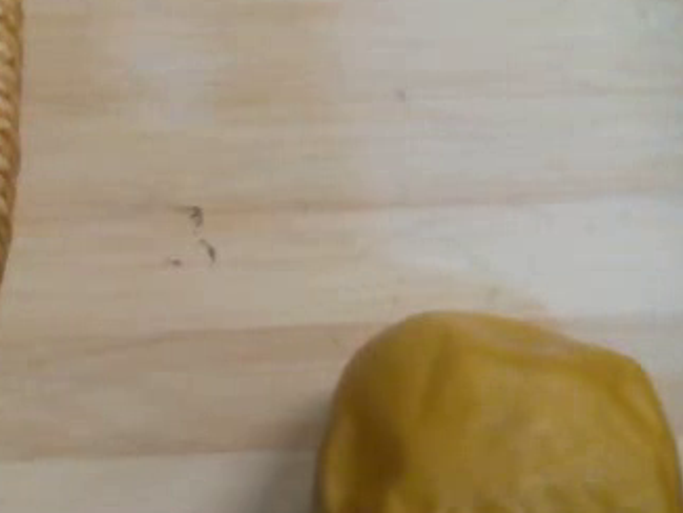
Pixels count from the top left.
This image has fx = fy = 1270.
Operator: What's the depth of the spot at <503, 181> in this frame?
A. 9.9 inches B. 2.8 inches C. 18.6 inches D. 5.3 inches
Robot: A
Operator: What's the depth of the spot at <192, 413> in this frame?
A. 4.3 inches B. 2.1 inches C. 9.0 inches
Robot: C
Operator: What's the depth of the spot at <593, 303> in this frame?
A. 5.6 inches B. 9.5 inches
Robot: B
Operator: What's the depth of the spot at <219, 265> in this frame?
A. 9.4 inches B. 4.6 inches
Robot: A
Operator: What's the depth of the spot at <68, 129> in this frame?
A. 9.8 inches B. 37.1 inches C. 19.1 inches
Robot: A
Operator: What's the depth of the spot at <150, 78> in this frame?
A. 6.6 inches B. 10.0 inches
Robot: B
